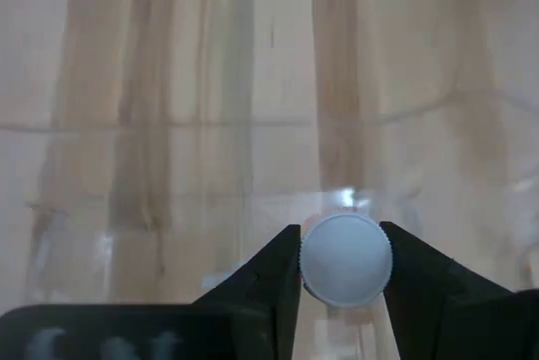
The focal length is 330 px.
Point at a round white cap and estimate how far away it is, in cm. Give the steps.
Pixel: (347, 257)
Edges: (346, 213), (346, 307)
Apparent span = 307 − 213 = 94 px
Real span ≈ 2.7 cm
Depth = focal length × real span / apparent span = 330 × 2.7 / 94 = 9.5 cm
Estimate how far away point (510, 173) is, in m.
0.225
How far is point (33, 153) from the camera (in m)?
0.203
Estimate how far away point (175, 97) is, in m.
0.219
